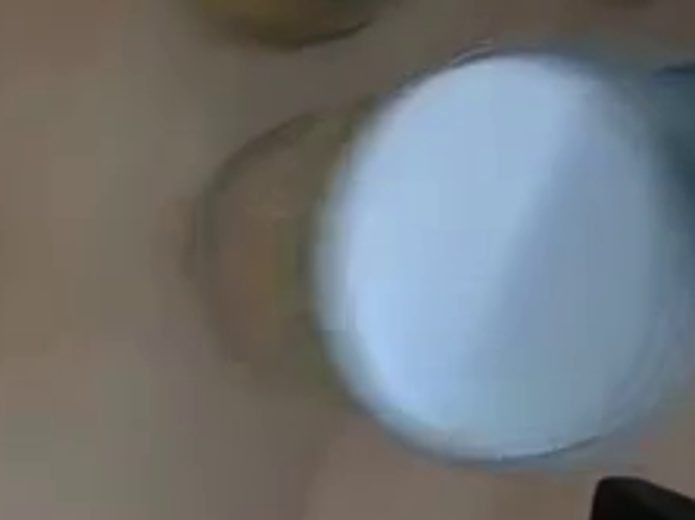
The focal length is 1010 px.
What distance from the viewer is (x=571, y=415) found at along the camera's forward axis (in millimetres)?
172

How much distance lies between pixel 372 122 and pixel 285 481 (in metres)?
0.13

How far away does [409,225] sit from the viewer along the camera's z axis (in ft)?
0.53

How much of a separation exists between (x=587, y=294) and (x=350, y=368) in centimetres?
4.1

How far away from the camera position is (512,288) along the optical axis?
0.547ft

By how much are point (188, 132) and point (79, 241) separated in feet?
0.12

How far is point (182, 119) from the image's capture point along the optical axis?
248 mm

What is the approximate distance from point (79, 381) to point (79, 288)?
2.3cm

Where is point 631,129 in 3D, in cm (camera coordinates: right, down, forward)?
(4.3, -2.0, 17.2)

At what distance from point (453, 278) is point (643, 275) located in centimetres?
3.3

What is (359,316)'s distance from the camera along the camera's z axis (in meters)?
0.16

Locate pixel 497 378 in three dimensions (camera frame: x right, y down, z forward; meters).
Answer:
(0.023, 0.019, 0.167)

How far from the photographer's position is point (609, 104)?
0.17 m

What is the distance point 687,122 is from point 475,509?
0.11 metres

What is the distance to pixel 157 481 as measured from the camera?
0.815 ft

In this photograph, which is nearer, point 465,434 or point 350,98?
point 465,434

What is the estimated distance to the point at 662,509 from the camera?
10.1 cm

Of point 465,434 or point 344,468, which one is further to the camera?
point 344,468

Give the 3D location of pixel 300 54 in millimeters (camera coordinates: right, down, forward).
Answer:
(-13, -51, 258)

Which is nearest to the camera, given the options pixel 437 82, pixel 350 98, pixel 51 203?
pixel 437 82

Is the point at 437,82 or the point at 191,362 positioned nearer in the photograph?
the point at 437,82

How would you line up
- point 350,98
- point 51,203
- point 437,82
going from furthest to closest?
point 350,98, point 51,203, point 437,82

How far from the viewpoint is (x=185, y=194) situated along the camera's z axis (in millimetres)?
249
